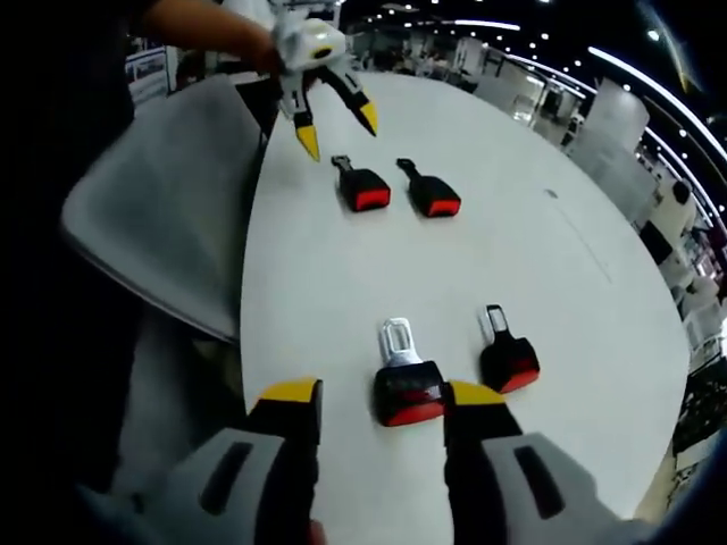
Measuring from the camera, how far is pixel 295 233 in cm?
26.2

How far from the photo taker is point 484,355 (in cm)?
18.8

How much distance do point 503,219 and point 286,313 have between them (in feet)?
1.069

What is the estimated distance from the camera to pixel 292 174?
33.2 centimetres

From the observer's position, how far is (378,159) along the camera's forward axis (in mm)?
377

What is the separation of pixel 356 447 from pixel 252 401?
0.293 ft

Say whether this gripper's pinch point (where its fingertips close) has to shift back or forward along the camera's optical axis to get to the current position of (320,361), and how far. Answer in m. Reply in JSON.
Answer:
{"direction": "forward", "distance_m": 0.060}

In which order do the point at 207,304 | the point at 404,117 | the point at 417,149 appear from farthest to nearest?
the point at 404,117 → the point at 417,149 → the point at 207,304

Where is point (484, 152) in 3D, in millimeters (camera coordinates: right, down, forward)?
(273, -303, 476)

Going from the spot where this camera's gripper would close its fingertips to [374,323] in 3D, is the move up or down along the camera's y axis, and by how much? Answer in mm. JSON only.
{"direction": "up", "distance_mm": 22}

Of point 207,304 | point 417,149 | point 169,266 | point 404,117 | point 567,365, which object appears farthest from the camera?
point 404,117

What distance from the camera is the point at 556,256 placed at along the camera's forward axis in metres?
0.294

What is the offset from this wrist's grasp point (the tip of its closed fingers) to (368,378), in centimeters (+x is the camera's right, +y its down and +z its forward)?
(-0.6, 1.9, 5.6)

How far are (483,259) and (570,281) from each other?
0.166m

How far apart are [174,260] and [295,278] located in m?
0.119

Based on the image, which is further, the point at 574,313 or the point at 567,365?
the point at 574,313

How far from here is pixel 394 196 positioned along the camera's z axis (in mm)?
316

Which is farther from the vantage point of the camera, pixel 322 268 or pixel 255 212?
pixel 255 212

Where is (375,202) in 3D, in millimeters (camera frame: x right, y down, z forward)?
(5, -92, 282)

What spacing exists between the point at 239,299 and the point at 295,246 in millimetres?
85

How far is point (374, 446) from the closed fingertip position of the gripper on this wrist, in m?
0.070

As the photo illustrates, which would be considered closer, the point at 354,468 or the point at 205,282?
the point at 354,468

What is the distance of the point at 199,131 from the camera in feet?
0.617

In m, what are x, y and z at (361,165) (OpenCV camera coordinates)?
(-0.015, -0.184, 0.360)

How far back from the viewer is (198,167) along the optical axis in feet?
0.617

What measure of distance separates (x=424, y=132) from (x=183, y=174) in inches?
20.32

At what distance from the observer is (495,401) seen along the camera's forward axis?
79mm
